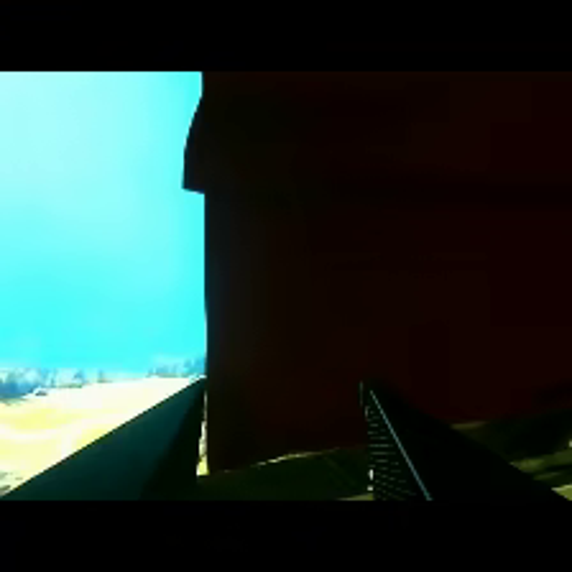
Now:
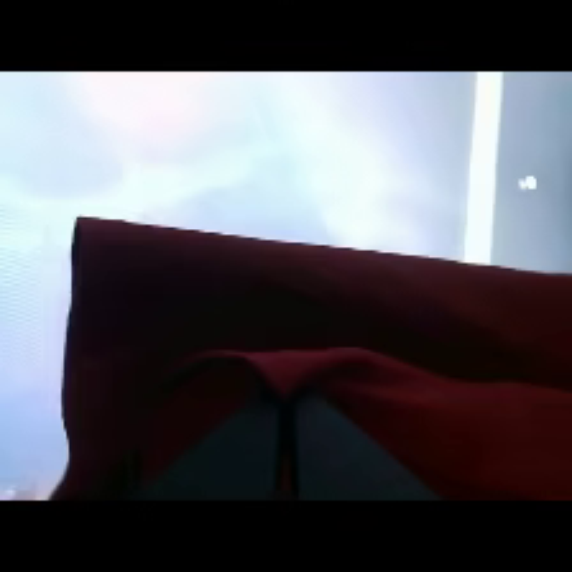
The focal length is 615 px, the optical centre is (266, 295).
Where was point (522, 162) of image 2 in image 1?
out of view
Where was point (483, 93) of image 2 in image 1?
out of view
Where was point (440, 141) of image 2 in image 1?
out of view
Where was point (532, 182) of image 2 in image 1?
out of view
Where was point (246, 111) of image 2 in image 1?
out of view
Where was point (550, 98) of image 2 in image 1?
out of view
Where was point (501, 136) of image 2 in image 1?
out of view
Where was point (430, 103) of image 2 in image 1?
out of view
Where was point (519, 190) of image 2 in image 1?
out of view
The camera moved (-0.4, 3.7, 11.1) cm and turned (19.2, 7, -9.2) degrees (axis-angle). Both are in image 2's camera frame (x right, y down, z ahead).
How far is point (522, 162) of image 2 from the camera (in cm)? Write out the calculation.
Match in image 1: out of view, so can't triangulate
Depth ≈ 38.7 cm
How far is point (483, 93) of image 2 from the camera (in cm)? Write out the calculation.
Match in image 1: out of view, so can't triangulate
Depth ≈ 38.0 cm
